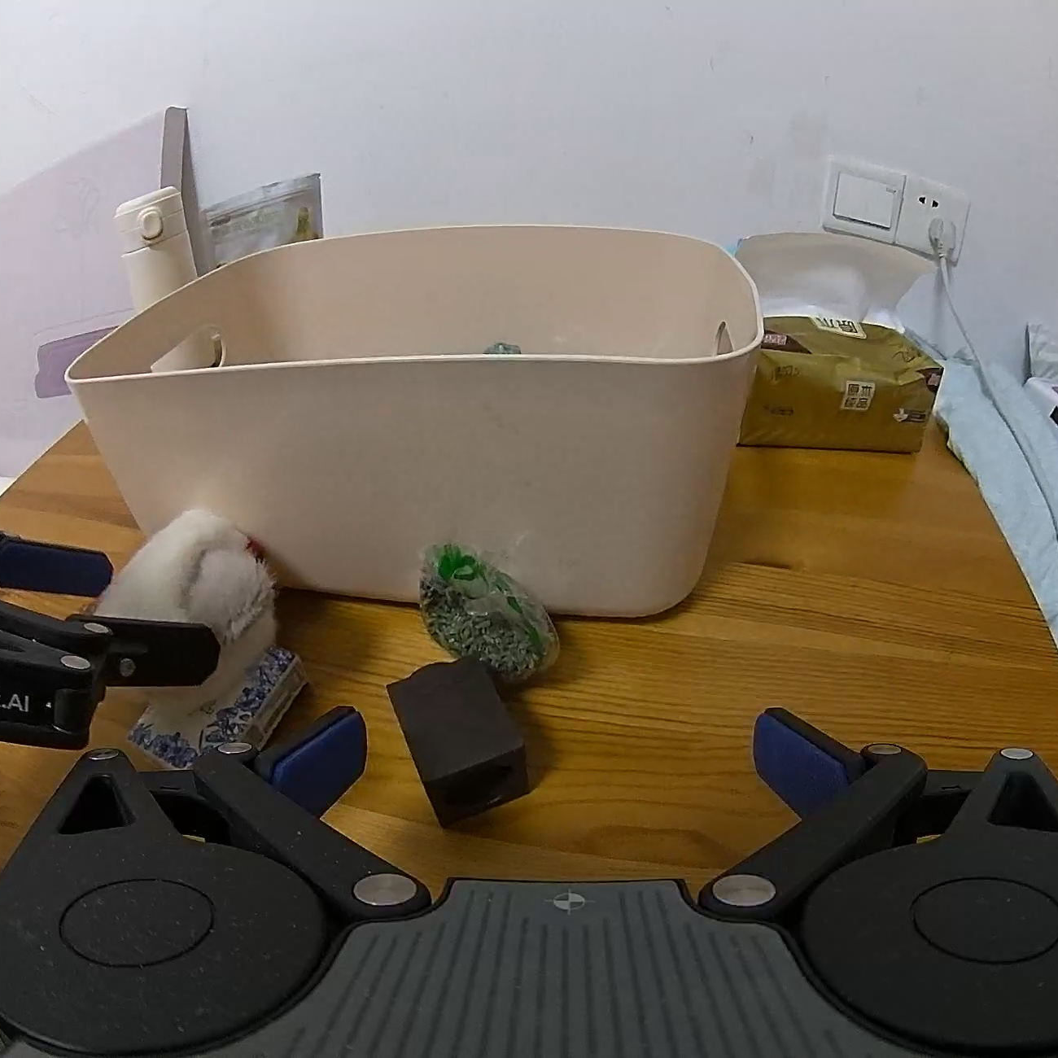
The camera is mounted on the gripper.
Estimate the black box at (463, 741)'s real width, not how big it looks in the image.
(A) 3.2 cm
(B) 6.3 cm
(A)
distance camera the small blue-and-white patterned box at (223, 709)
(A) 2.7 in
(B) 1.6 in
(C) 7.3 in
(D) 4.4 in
(C)
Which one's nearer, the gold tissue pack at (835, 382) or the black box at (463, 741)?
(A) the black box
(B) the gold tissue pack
(A)
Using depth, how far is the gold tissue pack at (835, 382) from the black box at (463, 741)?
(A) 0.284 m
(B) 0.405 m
(A)
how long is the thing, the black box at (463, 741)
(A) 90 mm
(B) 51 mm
(B)
